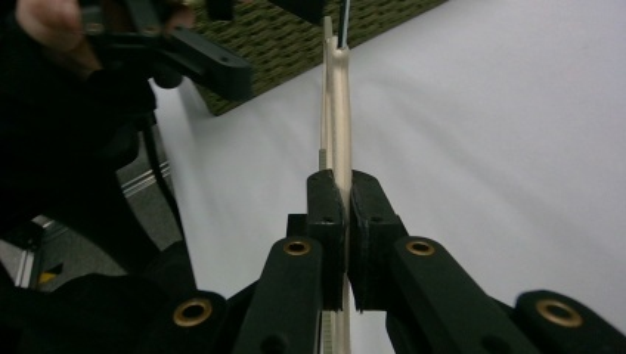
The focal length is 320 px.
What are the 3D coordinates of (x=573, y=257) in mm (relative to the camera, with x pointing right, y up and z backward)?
(154, -48, -187)

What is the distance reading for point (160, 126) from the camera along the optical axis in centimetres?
39.6

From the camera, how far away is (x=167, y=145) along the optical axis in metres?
0.37

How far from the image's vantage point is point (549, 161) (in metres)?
0.23

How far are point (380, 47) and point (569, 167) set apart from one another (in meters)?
0.24

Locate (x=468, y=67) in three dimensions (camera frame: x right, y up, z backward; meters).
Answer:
(0.156, 0.110, -0.319)

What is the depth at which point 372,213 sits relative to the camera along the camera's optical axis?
8.2cm

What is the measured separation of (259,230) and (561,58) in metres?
0.32

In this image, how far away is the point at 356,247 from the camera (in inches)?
3.22

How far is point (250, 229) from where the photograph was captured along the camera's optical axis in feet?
0.86

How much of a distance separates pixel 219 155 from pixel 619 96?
0.35 metres

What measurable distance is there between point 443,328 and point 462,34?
15.22 inches

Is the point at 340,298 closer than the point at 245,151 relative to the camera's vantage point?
Yes

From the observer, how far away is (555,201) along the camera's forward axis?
211 mm

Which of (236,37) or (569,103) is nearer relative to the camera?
(569,103)

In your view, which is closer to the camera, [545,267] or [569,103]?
[545,267]

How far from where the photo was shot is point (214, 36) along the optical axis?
1.050 feet

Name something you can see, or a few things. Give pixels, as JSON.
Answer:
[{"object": "hanger", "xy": [338, 111]}]
